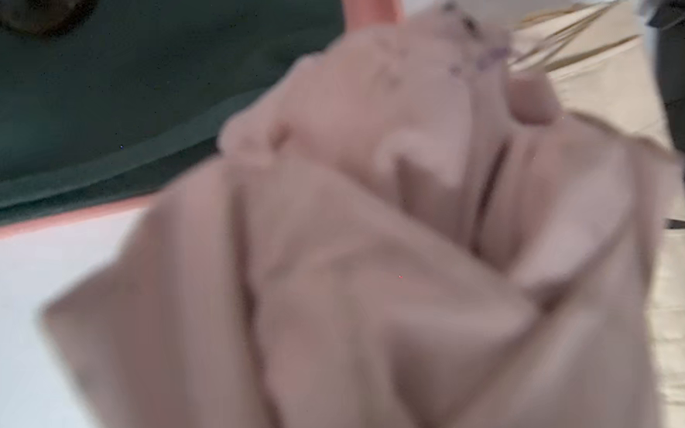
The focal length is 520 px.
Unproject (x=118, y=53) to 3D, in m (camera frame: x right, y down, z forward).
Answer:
(-0.063, -0.044, 0.153)

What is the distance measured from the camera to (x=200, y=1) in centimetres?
15.4

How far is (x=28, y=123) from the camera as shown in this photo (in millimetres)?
152

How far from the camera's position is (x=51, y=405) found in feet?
0.547

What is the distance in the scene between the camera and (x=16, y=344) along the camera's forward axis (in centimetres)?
16.3

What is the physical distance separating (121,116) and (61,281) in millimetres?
49

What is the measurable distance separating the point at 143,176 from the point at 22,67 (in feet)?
0.137

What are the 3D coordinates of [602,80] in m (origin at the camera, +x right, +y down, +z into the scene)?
(0.085, -0.041, 0.159)

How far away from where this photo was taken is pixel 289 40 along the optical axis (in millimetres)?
156

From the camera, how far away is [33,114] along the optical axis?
0.152 m

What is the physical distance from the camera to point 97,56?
0.153 meters

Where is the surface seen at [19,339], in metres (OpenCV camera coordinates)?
(-0.090, 0.032, 0.163)

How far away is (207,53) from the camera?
0.155m

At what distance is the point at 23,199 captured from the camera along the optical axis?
0.498 feet
